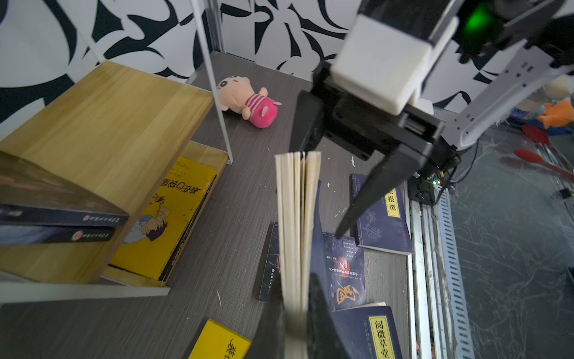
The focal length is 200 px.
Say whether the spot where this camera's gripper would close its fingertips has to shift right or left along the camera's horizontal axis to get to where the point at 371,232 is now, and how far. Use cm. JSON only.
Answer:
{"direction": "right", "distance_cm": 18.0}

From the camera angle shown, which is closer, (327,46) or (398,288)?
(398,288)

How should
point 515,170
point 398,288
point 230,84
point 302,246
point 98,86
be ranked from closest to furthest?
point 302,246 → point 98,86 → point 398,288 → point 230,84 → point 515,170

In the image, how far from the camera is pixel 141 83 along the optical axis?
0.334 meters

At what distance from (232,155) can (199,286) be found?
29.0 centimetres

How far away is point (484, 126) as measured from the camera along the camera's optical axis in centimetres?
40.2

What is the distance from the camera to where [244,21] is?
70.8 cm

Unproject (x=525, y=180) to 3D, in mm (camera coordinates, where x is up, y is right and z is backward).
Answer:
(-29, 736, -637)

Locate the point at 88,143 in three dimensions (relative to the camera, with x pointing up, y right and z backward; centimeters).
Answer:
(3.5, -27.6, -26.8)

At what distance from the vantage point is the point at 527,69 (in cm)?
32.1

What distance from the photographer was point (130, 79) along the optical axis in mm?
335

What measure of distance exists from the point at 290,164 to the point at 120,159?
0.973ft

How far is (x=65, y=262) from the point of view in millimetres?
202

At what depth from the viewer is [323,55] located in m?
0.725

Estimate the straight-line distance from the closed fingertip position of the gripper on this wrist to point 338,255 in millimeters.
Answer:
373

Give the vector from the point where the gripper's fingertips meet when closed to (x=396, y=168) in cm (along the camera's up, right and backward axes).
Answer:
(5.3, 7.0, -4.2)

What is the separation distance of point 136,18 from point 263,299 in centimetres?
64.4

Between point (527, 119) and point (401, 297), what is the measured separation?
2.688ft

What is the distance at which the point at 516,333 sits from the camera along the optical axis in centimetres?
41.8

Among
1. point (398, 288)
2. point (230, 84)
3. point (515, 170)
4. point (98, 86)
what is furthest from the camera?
point (515, 170)

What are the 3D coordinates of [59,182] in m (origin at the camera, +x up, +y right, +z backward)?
(-0.011, -0.255, -0.217)

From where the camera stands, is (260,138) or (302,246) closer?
(302,246)

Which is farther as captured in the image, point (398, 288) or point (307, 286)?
point (398, 288)

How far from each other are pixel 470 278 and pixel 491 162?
15.81 inches

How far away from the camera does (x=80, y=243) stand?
21.1cm

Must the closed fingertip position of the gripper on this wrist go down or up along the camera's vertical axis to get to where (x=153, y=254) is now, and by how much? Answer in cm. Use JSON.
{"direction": "down", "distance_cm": 8.2}

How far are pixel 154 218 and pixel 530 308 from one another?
0.817 meters
